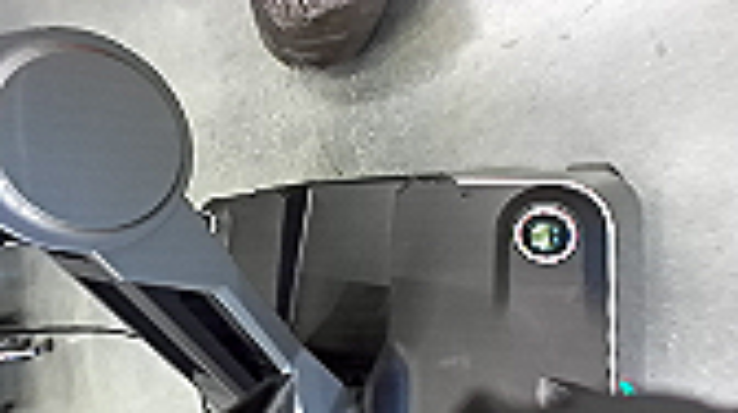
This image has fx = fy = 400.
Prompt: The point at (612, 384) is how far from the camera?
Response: From the viewpoint of this photo, the point at (612, 384) is 0.34 meters away.

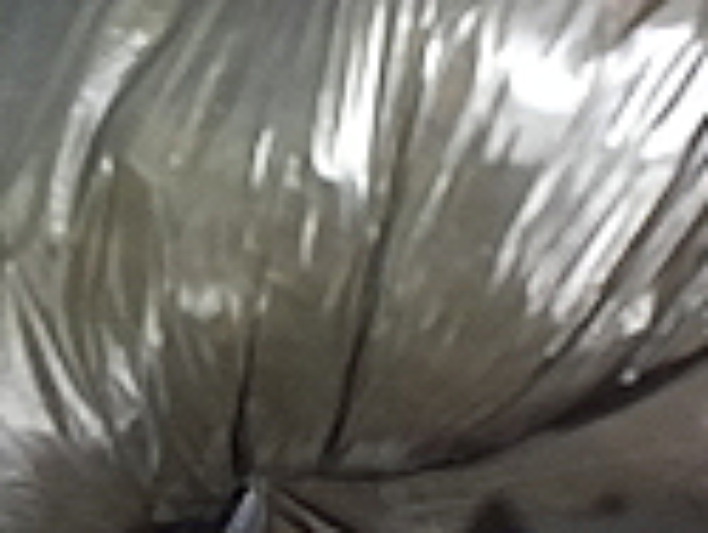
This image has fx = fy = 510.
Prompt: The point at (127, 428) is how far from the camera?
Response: From the viewpoint of this photo, the point at (127, 428) is 0.14 meters away.

